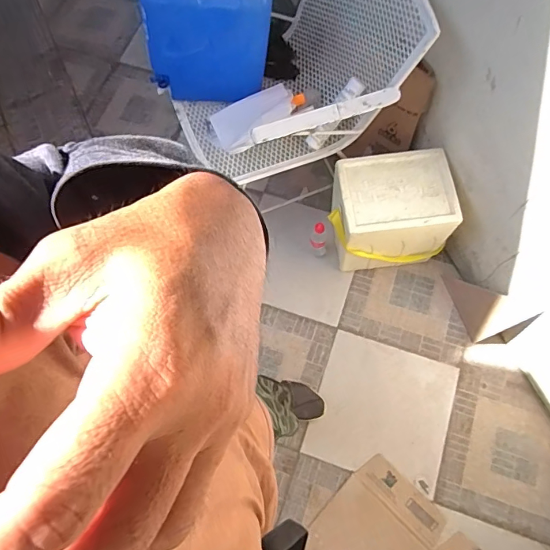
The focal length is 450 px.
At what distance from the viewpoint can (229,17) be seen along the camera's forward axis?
1205 mm

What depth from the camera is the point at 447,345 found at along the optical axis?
59.99 inches

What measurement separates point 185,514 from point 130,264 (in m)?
0.08

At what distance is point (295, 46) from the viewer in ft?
5.16

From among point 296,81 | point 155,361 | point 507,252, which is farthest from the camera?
point 296,81

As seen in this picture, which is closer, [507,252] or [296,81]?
[507,252]

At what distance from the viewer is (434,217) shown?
1.29 m

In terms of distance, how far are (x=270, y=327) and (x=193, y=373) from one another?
1.46 meters

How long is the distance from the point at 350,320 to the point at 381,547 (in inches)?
27.12

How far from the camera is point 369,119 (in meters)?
1.31

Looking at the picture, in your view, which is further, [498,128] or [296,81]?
[296,81]

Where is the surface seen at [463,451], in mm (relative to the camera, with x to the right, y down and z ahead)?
(586, 546, 1400)

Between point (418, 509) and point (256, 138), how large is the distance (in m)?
1.17

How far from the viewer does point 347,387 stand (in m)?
1.50

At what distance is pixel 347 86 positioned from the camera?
1307mm

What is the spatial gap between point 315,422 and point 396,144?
95.1cm

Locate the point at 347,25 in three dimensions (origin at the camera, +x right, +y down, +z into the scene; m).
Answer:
(0.222, -0.762, 1.376)

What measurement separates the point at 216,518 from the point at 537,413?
58.68 inches

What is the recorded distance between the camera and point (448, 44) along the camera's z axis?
4.005 feet

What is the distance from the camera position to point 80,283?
136 millimetres

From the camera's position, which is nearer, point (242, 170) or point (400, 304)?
point (242, 170)

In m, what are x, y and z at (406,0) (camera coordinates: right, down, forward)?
(0.326, -0.682, 1.123)

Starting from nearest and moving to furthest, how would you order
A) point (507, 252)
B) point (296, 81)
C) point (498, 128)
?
1. point (498, 128)
2. point (507, 252)
3. point (296, 81)
